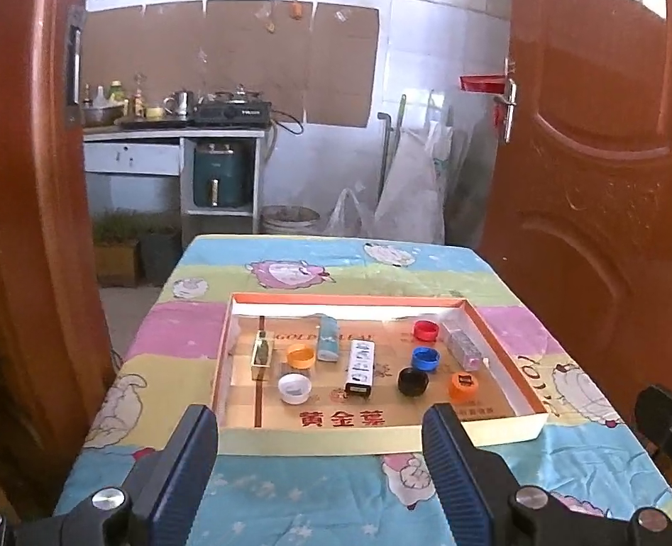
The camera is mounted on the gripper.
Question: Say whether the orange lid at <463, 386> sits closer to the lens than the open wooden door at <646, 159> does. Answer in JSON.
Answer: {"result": true}

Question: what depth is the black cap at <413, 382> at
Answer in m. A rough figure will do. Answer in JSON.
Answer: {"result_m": 0.41}

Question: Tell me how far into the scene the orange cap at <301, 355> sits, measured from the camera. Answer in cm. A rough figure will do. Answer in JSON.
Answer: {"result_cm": 44}

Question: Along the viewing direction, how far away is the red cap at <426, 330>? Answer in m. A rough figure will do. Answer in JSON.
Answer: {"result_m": 0.53}

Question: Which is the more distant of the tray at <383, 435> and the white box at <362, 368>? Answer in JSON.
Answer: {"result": "white box"}

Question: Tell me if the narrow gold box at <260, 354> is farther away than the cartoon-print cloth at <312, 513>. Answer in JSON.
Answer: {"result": true}

